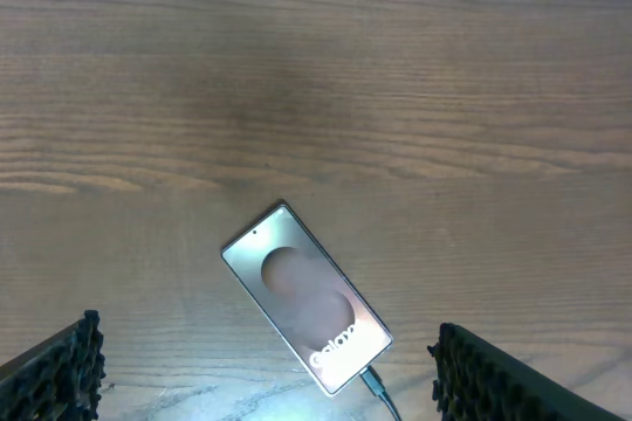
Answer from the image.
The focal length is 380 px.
Measured left/right from the fingertips, the phone @ (331, 329) sits forty-nine millimetres to the right.
The approach depth from the fingertips to the phone @ (331, 329) is about one hundred ninety-two millimetres.
